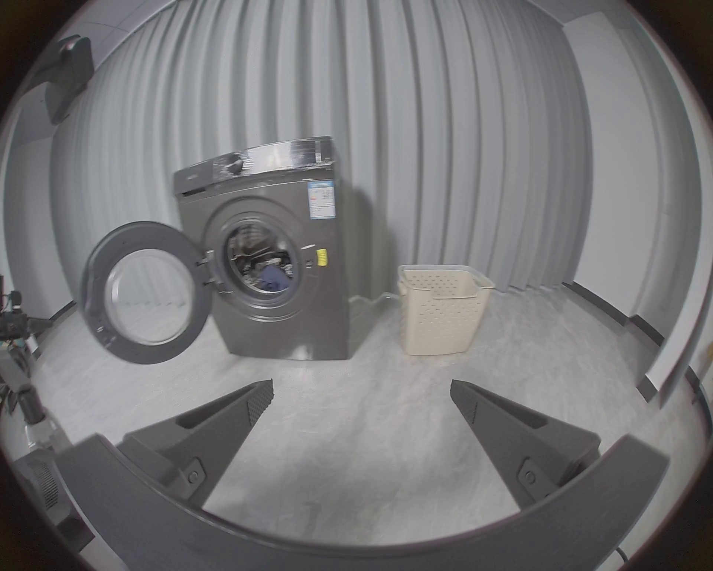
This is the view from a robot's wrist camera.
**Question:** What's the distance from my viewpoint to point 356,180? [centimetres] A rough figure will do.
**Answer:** Approximately 98 cm.

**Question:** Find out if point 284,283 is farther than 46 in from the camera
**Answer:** No.

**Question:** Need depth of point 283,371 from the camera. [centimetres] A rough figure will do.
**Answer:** Approximately 77 cm.

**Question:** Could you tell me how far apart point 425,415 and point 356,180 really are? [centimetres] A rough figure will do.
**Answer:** Approximately 112 cm.

